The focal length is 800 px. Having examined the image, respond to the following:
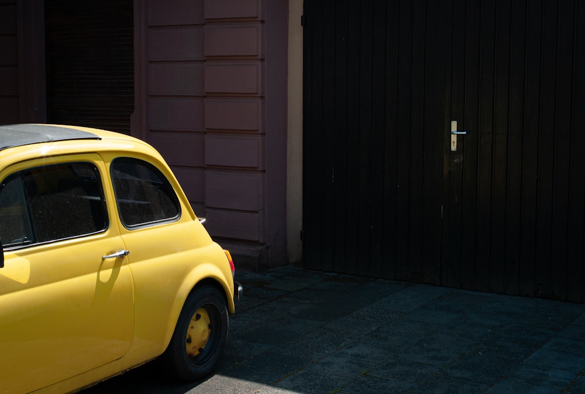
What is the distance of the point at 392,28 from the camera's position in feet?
27.3

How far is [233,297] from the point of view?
5730mm

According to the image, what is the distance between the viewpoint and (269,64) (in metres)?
8.91

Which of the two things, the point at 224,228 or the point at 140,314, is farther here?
the point at 224,228

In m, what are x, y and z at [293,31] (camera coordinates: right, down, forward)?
(0.02, -1.88, 9.09)

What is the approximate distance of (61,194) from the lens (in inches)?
180

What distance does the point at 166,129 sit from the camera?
31.6 ft

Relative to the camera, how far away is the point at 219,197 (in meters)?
9.23

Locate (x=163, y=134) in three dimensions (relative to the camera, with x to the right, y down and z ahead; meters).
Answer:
(-1.55, -0.75, 9.64)

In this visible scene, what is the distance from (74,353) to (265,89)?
16.3 ft

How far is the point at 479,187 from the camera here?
796cm

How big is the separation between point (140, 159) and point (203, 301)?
1.03 m

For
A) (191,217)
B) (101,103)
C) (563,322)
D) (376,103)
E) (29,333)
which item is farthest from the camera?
(101,103)

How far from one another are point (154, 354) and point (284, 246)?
4411 mm

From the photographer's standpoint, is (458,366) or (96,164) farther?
(458,366)

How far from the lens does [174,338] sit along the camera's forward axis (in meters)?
5.16

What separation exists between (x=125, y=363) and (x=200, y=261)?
891mm

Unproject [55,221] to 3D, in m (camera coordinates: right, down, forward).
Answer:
(-1.33, 0.14, 4.50)

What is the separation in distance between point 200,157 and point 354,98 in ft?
6.60

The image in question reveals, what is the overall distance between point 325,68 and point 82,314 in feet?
16.6

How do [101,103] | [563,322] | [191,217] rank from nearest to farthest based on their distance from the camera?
[191,217] → [563,322] → [101,103]

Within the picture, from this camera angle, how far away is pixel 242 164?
9.04 metres

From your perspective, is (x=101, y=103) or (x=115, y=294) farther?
(x=101, y=103)
